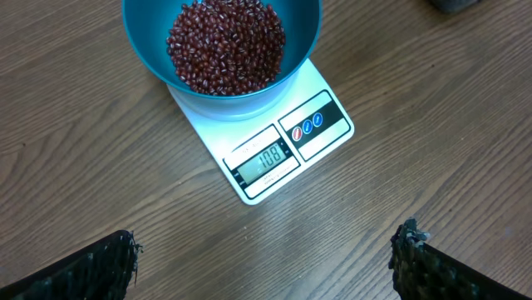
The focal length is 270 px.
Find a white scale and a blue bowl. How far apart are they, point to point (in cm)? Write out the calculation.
White scale: at (267, 134), depth ≈ 29.3 cm
Blue bowl: at (150, 15), depth ≈ 25.2 cm
Offset in the image plane ≈ 15.5 cm
Depth offset = 29.3 - 25.2 = 4.1 cm
Total distance = √(offset in the image plane² + depth offset²) = √(15.5² + 4.1²) = 16.0 cm
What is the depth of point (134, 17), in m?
0.22
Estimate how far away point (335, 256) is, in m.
0.30
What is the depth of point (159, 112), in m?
0.31
